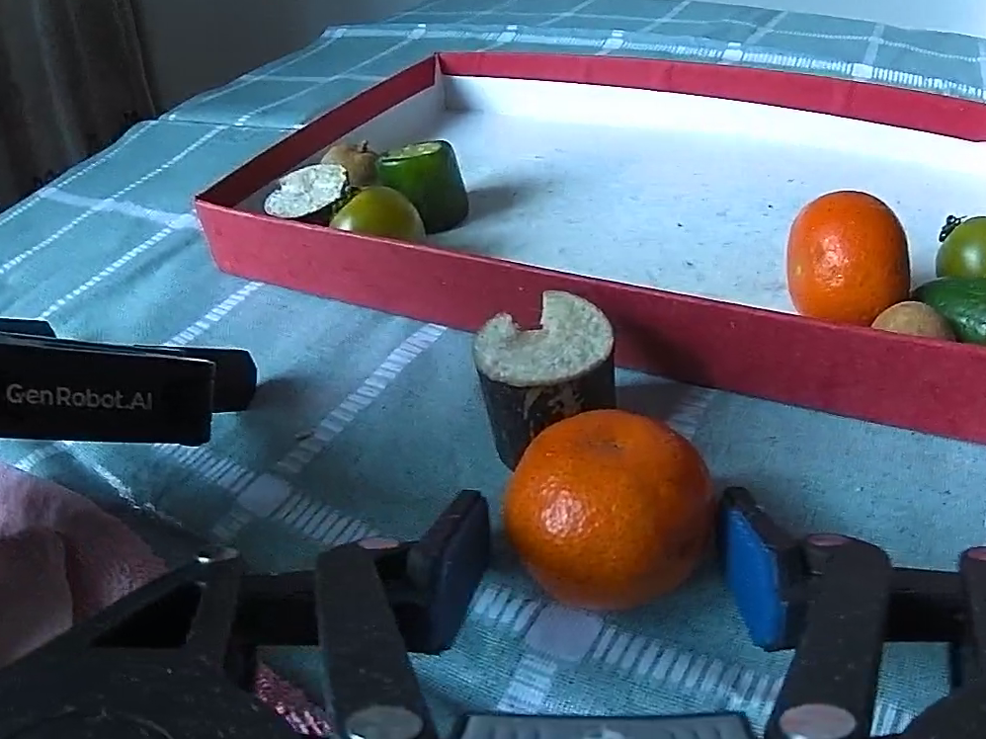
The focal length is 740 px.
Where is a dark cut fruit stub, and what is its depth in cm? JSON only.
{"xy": [540, 374], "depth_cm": 17.0}
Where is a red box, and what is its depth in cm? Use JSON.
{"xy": [645, 188], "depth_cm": 31.1}
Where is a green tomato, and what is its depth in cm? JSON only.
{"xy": [980, 246], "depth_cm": 21.2}
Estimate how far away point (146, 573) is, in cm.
14.0
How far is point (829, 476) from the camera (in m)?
0.182
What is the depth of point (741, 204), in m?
0.297
